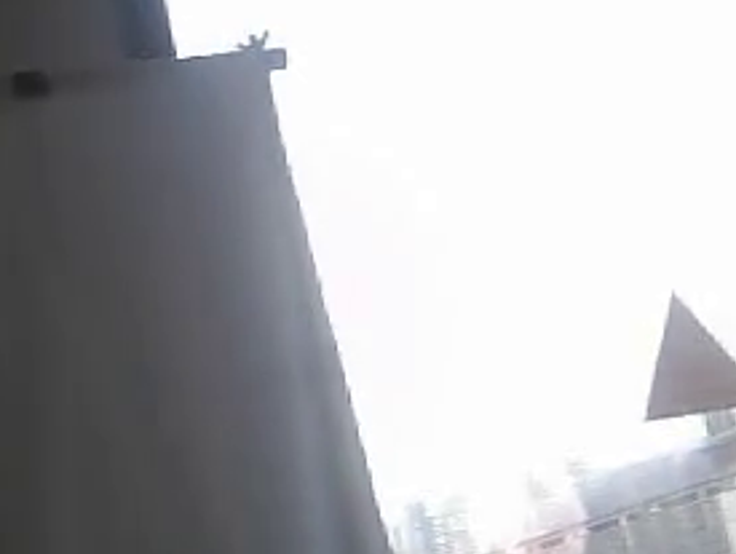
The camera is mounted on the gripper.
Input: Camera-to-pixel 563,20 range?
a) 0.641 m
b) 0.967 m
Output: b
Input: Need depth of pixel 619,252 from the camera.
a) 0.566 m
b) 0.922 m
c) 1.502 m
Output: b
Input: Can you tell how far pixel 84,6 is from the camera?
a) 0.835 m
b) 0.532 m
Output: a
